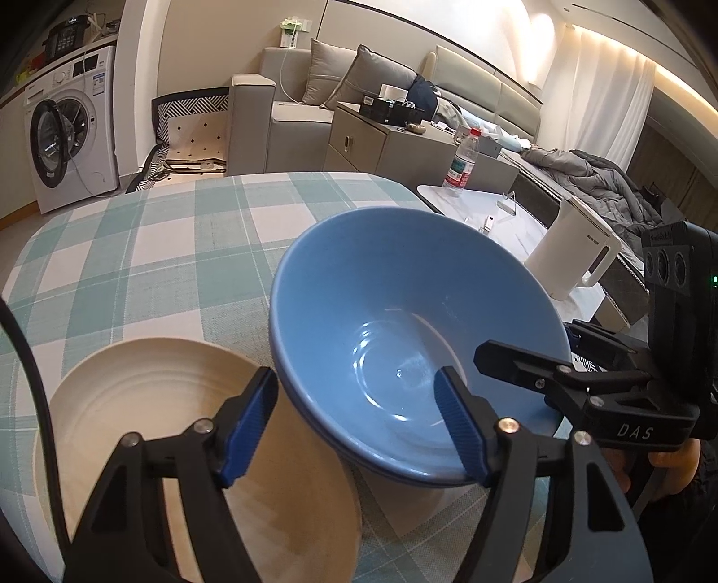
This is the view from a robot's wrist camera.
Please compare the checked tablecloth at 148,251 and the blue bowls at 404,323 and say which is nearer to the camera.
the blue bowls
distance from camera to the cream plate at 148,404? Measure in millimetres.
around 135mm
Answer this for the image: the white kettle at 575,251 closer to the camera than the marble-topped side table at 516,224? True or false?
true
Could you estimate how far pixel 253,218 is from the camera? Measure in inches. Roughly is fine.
around 12in
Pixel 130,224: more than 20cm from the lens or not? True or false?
true
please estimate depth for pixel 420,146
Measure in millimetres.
around 726mm
